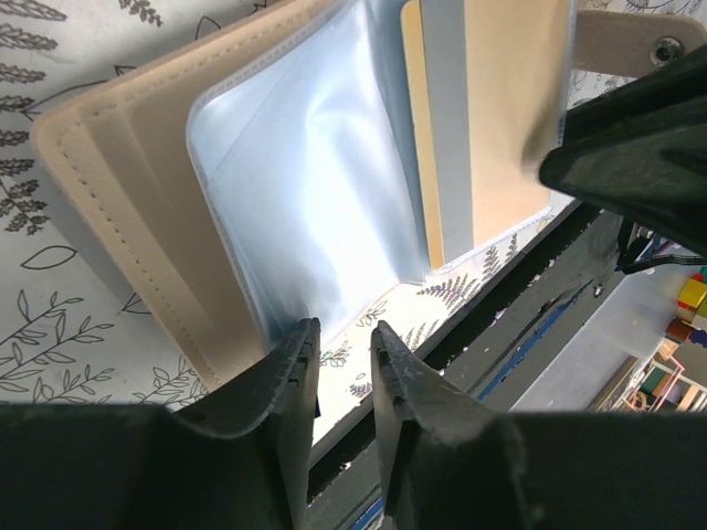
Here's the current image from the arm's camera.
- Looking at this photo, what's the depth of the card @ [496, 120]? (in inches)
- Roughly 5.8 in
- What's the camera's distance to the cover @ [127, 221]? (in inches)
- Roughly 3.7 in
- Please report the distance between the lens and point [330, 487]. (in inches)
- Roughly 8.5 in
